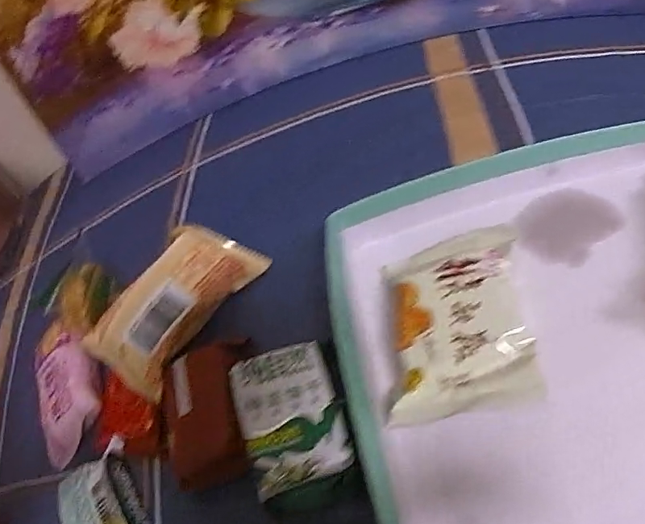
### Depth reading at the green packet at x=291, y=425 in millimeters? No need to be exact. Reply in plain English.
197mm from the camera.

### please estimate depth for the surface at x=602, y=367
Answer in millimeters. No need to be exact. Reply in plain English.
The camera is 183mm from the surface at x=602, y=367.

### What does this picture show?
Several colorful snack packets lie on a dark blue striped surface beside a white tray with a green rim, which holds one cream-colored packet.

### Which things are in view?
Snack packets, a green-rimmed tray, a blue striped surface, a floral print

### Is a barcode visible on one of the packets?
Yes, a barcode is visible on one of the packets.

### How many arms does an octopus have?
An octopus has eight arms.

